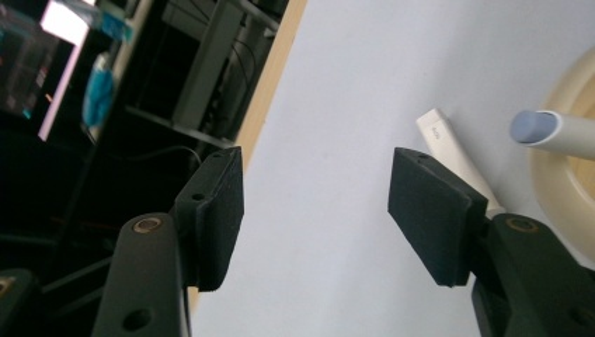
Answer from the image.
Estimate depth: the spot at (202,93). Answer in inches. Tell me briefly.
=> The depth of the spot at (202,93) is 63.6 inches.
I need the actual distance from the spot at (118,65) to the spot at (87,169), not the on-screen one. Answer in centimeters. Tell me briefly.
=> Straight-line distance, the spot at (118,65) to the spot at (87,169): 34.7 centimeters.
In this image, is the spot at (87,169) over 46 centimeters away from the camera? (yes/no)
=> Yes
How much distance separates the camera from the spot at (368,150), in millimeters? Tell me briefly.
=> Seen from the camera, the spot at (368,150) lies at a depth of 291 millimeters.
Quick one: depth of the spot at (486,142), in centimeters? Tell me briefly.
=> The range from the camera to the spot at (486,142) is 21.8 centimeters.
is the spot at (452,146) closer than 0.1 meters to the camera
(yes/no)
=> No
